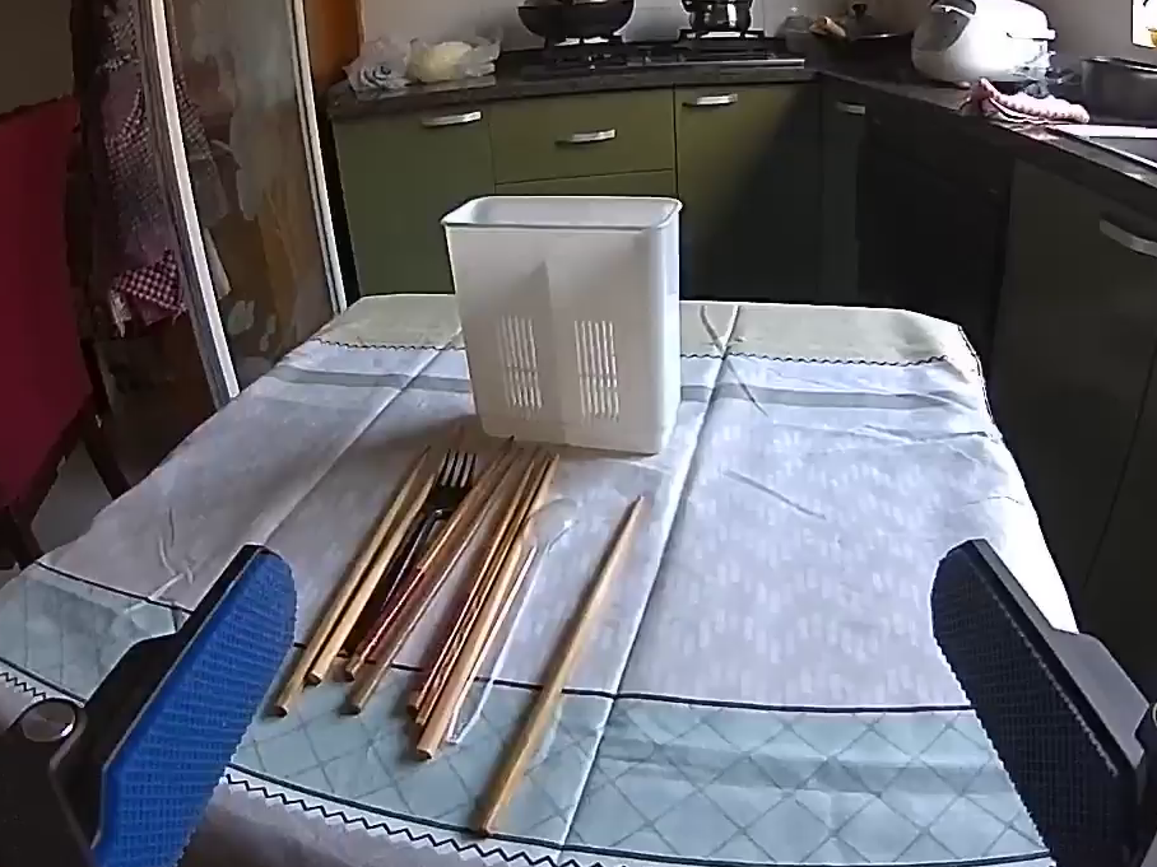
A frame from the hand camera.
Across, is the white plastic utensil caddy @ (563, 285) bigger than 0.2 meters? Yes or no?
no

I need to know which is nearer the camera, the wooden chopstick @ (521, 750) or the white plastic utensil caddy @ (563, 285).
When the wooden chopstick @ (521, 750) and the white plastic utensil caddy @ (563, 285) are compared by distance to the camera, the closer is the wooden chopstick.

